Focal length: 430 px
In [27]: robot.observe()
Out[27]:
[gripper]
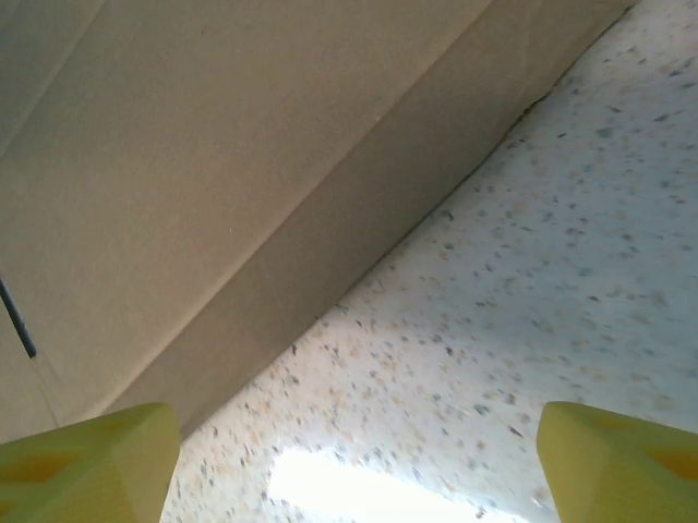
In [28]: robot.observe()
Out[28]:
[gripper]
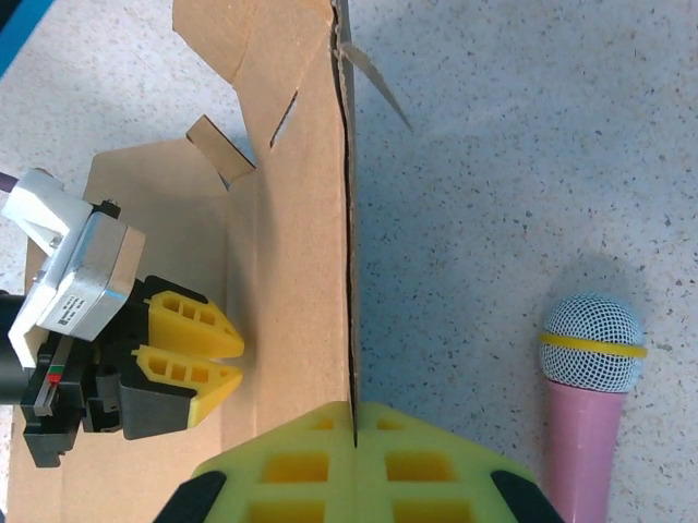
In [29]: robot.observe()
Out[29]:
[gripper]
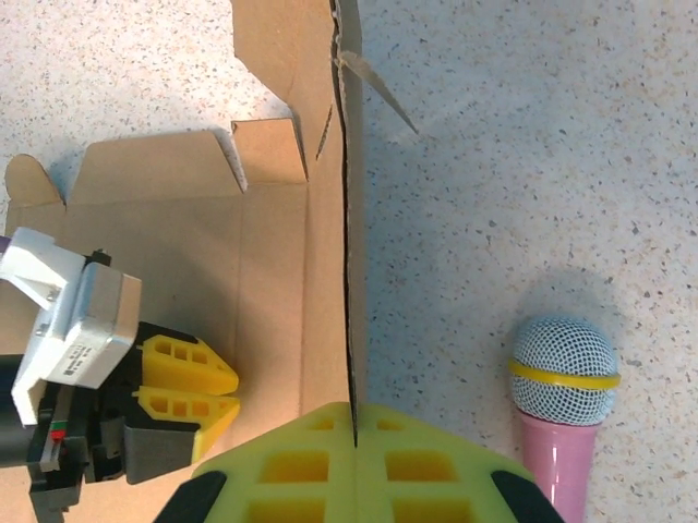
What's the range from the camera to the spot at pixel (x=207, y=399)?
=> Around 24.5cm
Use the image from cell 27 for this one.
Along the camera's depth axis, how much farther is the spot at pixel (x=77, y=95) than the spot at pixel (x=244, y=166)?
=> Around 4.3cm
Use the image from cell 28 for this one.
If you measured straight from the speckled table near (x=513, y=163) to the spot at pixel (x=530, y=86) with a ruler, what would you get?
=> Around 5.9cm
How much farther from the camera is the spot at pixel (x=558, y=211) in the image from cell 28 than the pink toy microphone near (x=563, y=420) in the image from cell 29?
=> 7.6cm
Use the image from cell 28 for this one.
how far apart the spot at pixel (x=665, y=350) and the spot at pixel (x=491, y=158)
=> Around 15.8cm
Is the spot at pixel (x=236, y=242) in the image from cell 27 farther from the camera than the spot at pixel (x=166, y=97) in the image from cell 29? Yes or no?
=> No
